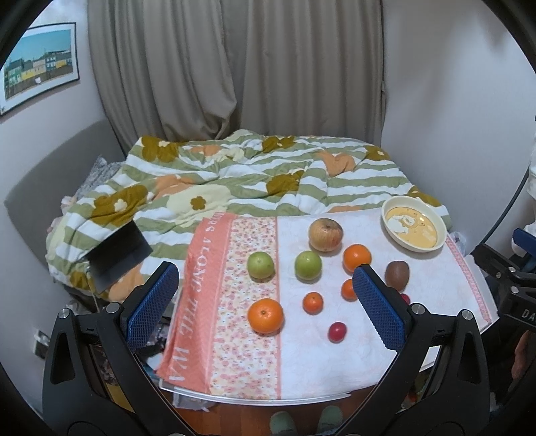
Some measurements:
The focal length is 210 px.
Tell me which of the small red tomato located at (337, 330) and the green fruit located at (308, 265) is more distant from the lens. the green fruit
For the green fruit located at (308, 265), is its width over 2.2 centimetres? yes
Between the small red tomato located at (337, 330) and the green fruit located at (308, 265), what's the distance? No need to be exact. 5 inches
